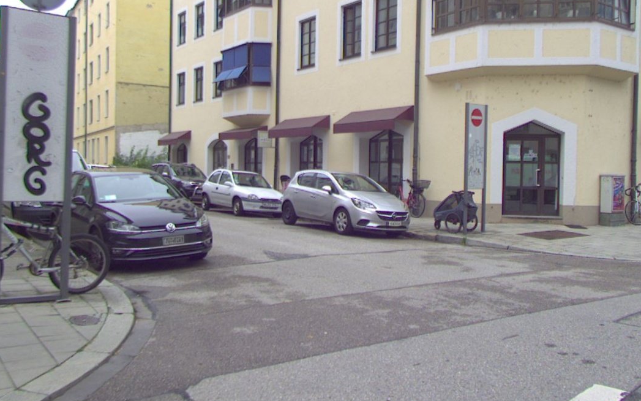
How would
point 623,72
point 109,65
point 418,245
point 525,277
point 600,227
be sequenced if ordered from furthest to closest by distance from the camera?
point 109,65 > point 623,72 > point 600,227 > point 418,245 > point 525,277

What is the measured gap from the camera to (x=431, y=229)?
48.1 feet

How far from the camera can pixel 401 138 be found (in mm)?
19575

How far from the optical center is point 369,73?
2011cm

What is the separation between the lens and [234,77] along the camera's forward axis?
26.0 m

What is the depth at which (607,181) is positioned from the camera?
1637 centimetres

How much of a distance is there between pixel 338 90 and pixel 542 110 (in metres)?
7.65

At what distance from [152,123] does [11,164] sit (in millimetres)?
39263

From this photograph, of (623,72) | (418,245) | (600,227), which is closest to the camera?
(418,245)

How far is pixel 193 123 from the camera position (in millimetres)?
31577

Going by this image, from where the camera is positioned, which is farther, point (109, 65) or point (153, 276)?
point (109, 65)

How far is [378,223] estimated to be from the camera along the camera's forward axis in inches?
533

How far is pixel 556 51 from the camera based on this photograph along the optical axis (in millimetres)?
15600

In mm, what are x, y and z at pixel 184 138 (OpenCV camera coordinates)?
(-7348, -3207, 32485)

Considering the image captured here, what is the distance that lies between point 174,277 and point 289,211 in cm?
802

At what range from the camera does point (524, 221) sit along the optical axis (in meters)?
16.3

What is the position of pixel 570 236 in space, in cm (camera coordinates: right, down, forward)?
(554, 76, 1373)

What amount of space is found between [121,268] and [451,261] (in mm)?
5247

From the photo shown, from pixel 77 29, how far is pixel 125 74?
3864cm

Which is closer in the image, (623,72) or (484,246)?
(484,246)

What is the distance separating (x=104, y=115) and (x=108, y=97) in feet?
7.09

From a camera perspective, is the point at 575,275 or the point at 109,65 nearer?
the point at 575,275

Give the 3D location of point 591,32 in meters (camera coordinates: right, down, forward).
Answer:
(6.84, -4.09, 15.43)
